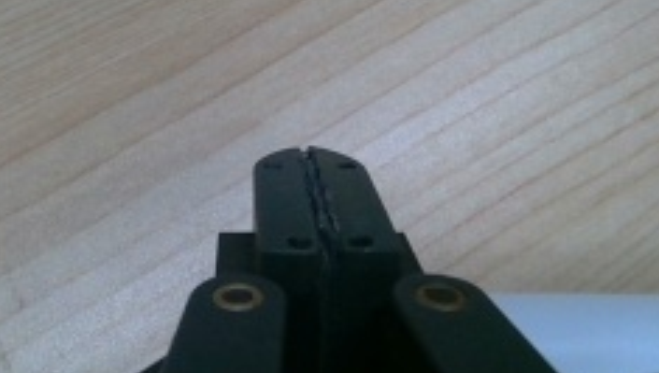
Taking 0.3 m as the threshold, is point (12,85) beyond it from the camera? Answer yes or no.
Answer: no
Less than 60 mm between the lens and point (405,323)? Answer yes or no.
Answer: no
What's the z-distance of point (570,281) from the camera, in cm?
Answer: It's 13.2 cm away.
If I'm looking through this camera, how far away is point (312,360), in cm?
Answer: Looks like 8.0 cm.
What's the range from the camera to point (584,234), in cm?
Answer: The camera is 13.6 cm from point (584,234).
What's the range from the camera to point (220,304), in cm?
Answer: Somewhere near 7.1 cm.
